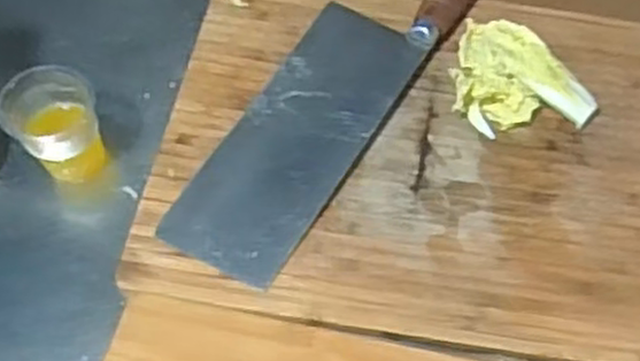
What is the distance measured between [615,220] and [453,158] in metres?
0.124

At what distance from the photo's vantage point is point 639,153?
57.9 centimetres

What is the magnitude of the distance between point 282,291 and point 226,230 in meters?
0.057

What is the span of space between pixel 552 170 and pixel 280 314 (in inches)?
8.75

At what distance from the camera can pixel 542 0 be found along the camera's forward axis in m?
2.035

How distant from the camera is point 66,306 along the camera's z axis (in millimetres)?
555

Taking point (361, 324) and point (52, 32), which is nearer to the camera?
point (361, 324)

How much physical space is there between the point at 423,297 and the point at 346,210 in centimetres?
8.4

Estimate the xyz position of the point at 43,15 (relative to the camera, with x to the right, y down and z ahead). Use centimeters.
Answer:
(-21.6, -12.9, 67.2)

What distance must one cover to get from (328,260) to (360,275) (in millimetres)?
24

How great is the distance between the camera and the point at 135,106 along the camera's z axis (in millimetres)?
640

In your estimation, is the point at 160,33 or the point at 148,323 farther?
the point at 160,33

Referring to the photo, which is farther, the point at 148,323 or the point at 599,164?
the point at 599,164

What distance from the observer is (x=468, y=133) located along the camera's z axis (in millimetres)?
598

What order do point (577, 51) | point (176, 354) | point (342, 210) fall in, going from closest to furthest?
point (176, 354)
point (342, 210)
point (577, 51)

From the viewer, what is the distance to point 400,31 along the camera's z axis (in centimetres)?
62.7

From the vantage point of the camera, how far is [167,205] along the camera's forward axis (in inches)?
22.29

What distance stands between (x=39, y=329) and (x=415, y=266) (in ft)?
0.815

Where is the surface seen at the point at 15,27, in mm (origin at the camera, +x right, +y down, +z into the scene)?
(-236, -119, 669)

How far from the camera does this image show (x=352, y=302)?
0.520 metres

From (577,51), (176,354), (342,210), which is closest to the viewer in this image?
(176,354)

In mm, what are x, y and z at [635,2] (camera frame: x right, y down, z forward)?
(764, -431, 1920)

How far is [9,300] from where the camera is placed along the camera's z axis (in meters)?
0.556
